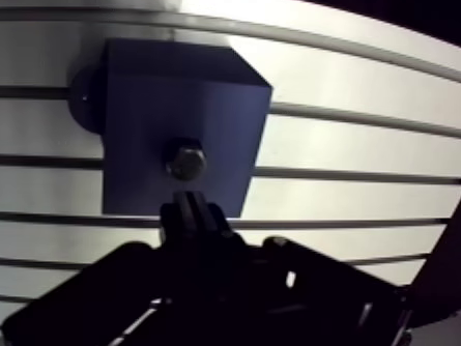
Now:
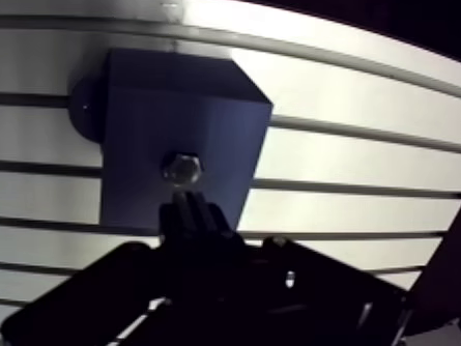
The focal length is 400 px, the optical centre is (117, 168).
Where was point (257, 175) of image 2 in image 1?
[258, 164]
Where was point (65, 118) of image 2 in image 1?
[65, 110]
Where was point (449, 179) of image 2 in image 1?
[451, 165]
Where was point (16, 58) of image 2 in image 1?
[13, 51]
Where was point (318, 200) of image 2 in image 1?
[320, 187]
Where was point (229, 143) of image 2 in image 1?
[230, 129]
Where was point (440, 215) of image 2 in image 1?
[443, 202]
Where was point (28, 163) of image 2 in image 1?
[28, 156]
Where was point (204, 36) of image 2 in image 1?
[202, 24]
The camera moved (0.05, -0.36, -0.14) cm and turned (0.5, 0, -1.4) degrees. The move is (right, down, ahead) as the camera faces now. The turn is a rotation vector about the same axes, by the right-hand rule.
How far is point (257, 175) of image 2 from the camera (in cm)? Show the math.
Match in image 1: (258, 164)
Lens distortion: too large to triangulate
Estimated depth ≈ 27.1 cm
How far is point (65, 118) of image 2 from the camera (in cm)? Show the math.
Match in image 1: (65, 110)
Lens distortion: small
Without the rotation = (65, 110) rotated by (-0.5, 0, 1.4) degrees = (66, 112)
Shift in y = 112 - 118 = -6 px, too small to triangulate
Estimated depth ≈ 24.9 cm
